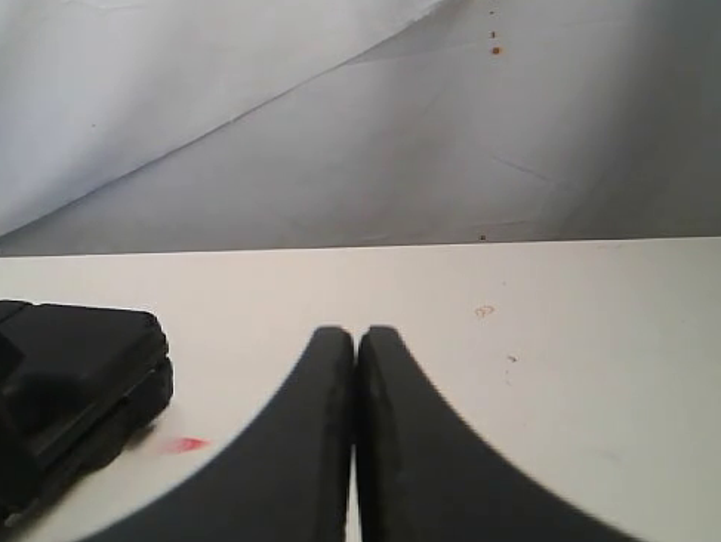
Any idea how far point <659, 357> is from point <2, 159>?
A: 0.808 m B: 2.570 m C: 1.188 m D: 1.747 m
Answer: A
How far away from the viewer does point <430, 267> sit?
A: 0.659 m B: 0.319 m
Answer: A
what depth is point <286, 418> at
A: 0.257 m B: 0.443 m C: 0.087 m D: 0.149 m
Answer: C
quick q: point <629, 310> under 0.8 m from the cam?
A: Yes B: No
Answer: A
